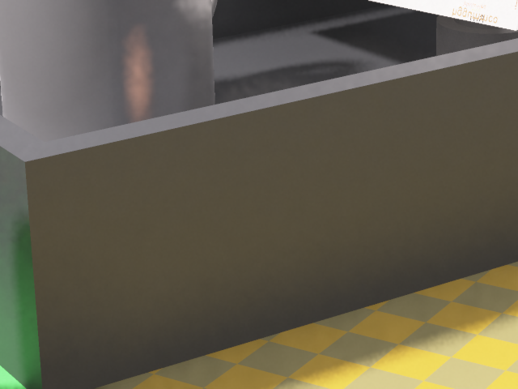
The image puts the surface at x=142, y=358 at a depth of 53 centimeters.
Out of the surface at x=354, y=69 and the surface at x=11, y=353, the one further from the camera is the surface at x=354, y=69.
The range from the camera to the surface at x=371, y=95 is 55 centimeters.
